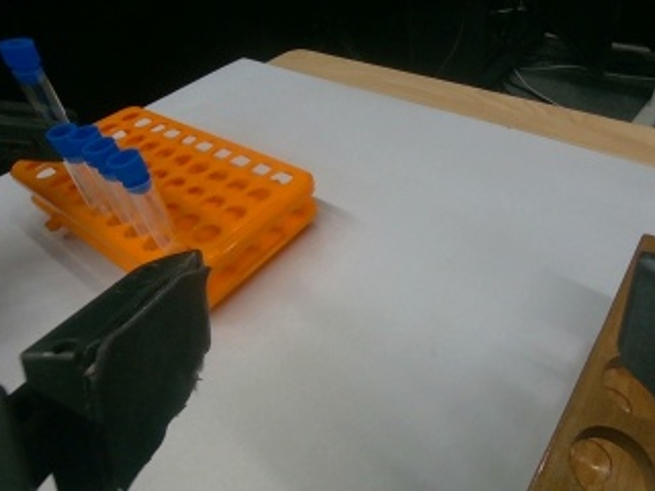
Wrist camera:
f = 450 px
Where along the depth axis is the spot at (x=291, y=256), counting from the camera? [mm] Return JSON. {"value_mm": 330}
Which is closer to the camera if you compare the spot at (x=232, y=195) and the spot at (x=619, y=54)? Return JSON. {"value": "spot at (x=232, y=195)"}
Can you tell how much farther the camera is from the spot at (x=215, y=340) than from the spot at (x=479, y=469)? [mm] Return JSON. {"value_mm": 83}
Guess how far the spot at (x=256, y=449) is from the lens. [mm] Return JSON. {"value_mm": 232}
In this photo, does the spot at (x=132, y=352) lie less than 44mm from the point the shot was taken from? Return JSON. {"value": false}
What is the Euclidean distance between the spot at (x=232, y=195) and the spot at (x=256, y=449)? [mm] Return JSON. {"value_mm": 164}
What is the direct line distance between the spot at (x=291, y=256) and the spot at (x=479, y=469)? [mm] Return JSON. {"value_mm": 187}
